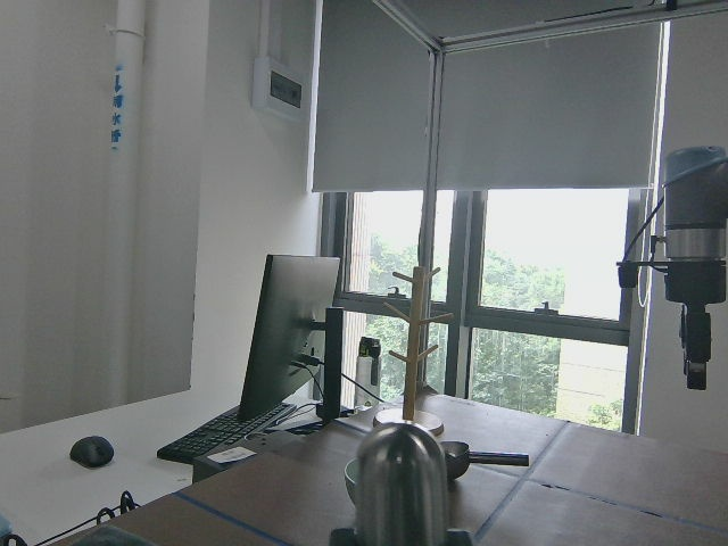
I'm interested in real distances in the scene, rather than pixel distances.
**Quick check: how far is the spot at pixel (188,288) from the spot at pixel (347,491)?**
1742 millimeters

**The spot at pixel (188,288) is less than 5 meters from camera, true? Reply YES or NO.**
YES

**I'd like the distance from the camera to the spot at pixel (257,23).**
2587 millimeters

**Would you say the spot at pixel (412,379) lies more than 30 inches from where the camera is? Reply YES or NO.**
YES

